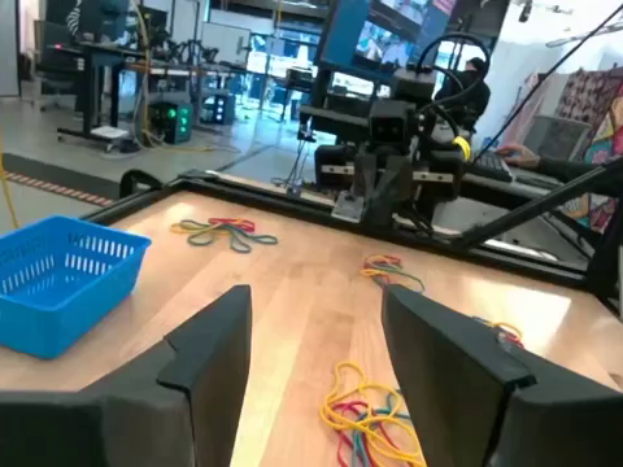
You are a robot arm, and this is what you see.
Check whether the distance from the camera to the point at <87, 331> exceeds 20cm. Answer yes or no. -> Yes.
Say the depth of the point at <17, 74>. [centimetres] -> 457.0cm.
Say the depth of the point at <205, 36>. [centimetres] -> 460.5cm.
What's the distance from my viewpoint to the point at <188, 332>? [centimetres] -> 7.4cm.
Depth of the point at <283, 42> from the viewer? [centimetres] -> 463.6cm.
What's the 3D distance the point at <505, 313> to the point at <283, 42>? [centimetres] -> 466.6cm.
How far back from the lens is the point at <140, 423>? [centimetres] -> 4.1cm.
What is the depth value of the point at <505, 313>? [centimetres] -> 56.9cm.
